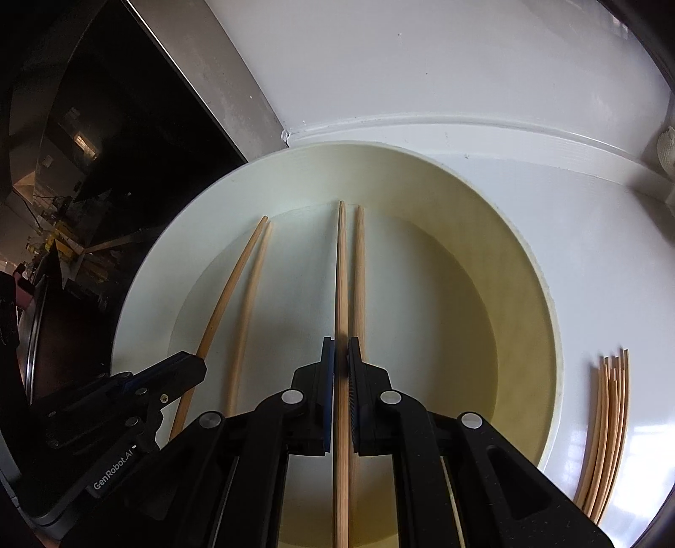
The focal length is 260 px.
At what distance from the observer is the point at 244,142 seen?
195 mm

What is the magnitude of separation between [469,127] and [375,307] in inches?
7.75

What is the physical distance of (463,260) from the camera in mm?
147

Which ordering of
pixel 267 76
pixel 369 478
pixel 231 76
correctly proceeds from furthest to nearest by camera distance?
pixel 267 76 → pixel 231 76 → pixel 369 478

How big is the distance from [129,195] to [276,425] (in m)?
0.386

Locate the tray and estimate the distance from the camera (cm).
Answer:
(533,271), 8.4 cm

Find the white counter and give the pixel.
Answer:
(464, 76)

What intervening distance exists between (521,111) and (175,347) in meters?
0.393

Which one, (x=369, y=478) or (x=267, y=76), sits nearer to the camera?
(x=369, y=478)

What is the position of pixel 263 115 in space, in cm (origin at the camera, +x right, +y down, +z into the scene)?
(-7.6, -16.8, 21.0)

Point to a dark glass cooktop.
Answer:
[139, 139]

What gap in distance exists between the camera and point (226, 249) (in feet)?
0.731

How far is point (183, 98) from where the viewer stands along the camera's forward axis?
0.435 feet

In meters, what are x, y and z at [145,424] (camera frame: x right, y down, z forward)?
(-0.083, 0.060, 0.075)

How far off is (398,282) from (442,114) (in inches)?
7.03

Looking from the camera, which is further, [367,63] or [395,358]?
[367,63]

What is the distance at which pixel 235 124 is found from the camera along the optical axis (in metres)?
0.180

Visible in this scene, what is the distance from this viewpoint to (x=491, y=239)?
110mm

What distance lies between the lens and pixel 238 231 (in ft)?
0.723

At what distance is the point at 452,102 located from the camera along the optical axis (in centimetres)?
18.1
